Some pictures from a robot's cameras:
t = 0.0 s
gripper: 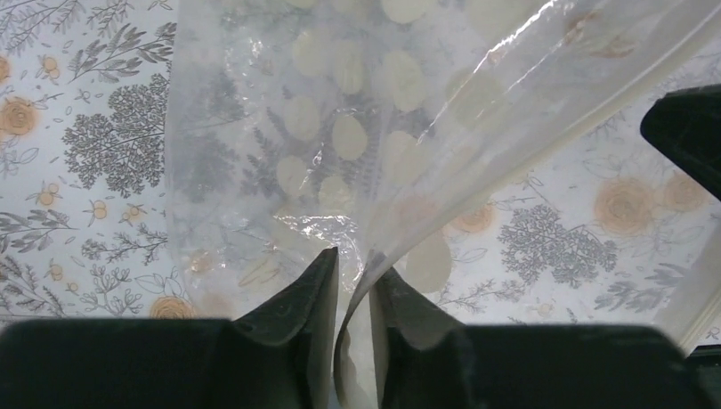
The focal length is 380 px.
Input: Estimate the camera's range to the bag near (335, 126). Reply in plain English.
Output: Maybe 283 mm.
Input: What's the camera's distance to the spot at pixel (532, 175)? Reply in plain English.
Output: Depth: 275 mm.
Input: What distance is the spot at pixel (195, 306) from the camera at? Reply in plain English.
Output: 308 mm, roughly.
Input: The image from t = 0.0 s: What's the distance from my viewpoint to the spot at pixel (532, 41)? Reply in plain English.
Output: Maybe 265 mm.
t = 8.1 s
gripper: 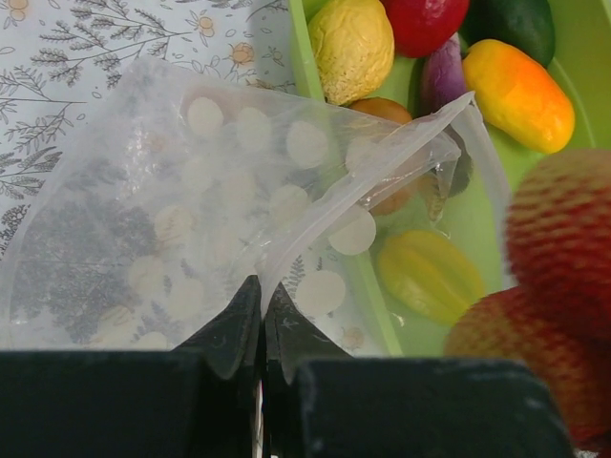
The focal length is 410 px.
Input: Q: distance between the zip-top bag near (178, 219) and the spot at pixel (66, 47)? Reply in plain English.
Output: Roughly 155 mm in a straight line.
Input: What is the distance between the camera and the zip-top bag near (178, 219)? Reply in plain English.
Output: It's about 305 mm away.
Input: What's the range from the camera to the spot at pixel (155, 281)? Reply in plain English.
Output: The camera is 295 mm from the spot at pixel (155, 281).
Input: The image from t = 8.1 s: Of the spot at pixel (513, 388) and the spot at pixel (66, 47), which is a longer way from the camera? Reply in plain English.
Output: That would be the spot at pixel (66, 47).
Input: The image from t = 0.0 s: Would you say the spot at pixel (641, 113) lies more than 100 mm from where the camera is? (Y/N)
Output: Y
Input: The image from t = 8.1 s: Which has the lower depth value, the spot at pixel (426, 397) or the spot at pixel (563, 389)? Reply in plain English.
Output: It looks like the spot at pixel (426, 397) is nearer.
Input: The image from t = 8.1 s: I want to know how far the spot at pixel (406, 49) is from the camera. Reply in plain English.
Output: Approximately 347 mm.
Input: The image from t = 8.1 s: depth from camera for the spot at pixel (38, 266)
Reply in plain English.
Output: 271 mm or so.
